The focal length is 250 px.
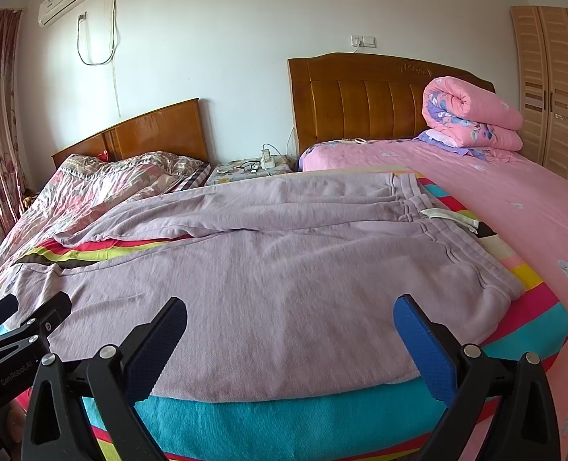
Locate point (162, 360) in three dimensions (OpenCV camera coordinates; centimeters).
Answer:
(-4.7, 5.0, 7.8)

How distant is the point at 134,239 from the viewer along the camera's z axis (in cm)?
42.0

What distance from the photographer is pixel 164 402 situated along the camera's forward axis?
0.166 metres

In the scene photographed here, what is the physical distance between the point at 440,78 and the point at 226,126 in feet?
4.778

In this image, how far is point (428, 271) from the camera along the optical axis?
245mm

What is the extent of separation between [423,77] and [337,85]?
2.201 feet

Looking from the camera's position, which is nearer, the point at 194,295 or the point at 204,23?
the point at 194,295

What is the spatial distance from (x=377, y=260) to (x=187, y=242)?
0.276 metres

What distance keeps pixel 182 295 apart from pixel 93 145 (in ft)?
6.465

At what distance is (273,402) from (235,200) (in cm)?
39.2

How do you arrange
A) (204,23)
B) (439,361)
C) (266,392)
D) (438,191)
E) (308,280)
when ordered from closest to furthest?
(439,361), (266,392), (308,280), (438,191), (204,23)

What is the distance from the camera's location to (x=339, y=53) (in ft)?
4.216

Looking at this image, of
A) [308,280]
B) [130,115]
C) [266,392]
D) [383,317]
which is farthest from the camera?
[130,115]

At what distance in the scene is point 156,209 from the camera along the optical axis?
48.9 cm

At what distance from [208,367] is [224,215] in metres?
0.252

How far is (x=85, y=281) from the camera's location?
300 millimetres

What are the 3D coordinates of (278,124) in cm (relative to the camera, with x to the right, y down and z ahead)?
(-4.2, -71.7, 158.8)

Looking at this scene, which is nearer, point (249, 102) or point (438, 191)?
point (438, 191)

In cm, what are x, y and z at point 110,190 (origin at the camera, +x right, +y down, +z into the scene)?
(-105.9, -24.4, 123.1)

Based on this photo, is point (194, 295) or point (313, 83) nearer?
point (194, 295)

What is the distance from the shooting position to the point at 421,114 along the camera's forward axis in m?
1.391

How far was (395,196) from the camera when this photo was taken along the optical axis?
0.414 meters

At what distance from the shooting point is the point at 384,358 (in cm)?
17.6
